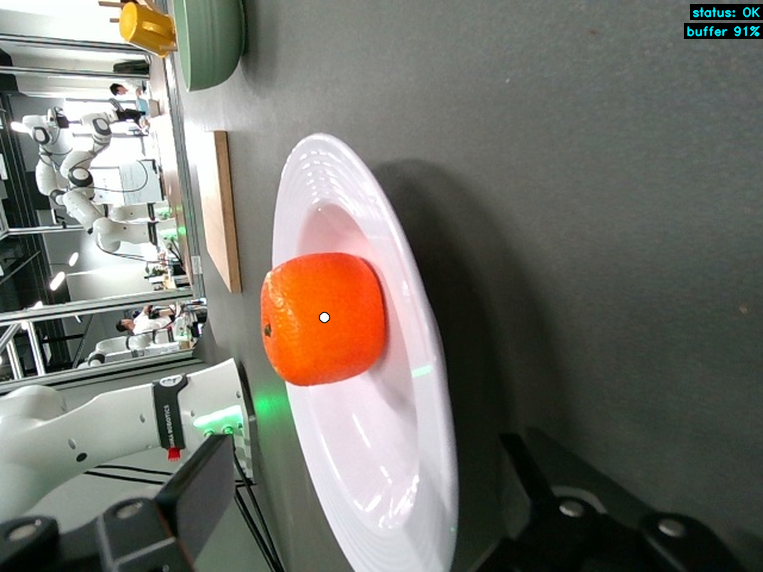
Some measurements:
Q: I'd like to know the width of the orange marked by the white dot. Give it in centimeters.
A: 6.2 cm
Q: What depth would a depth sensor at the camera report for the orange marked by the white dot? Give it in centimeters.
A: 21.1 cm
